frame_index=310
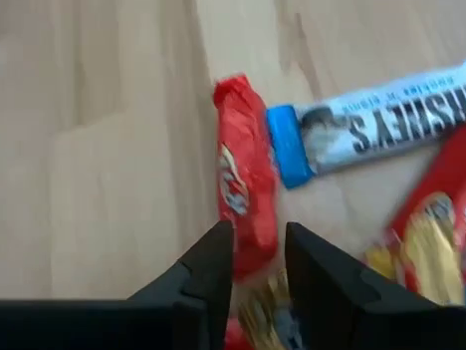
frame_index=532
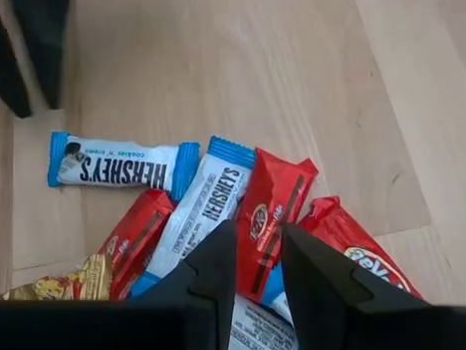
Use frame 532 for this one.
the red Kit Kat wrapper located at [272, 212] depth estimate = 15.8 cm
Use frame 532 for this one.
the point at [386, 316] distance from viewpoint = 4.9 cm
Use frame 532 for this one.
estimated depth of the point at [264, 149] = 18.7 cm
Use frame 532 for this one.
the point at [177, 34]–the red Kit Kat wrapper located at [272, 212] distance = 13.8 cm
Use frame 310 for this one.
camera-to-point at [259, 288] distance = 11.0 cm
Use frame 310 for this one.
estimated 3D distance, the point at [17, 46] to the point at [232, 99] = 15.5 cm
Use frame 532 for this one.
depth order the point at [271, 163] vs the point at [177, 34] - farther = the point at [177, 34]
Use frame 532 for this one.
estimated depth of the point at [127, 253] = 15.8 cm
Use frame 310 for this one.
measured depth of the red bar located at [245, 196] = 11.4 cm
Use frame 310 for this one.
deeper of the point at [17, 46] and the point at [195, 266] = the point at [17, 46]
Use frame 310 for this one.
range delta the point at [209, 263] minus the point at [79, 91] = -10.1 cm
